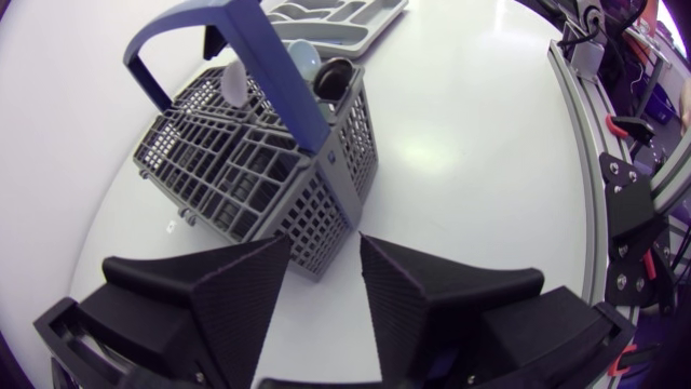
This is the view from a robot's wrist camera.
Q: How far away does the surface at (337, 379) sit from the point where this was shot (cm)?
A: 15.6 cm
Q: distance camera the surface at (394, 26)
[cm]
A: 42.6 cm
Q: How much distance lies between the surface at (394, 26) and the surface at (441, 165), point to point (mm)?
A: 351 mm
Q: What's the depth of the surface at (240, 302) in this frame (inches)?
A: 2.4 in
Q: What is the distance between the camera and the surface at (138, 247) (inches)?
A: 11.5 in
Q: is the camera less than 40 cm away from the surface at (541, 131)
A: Yes
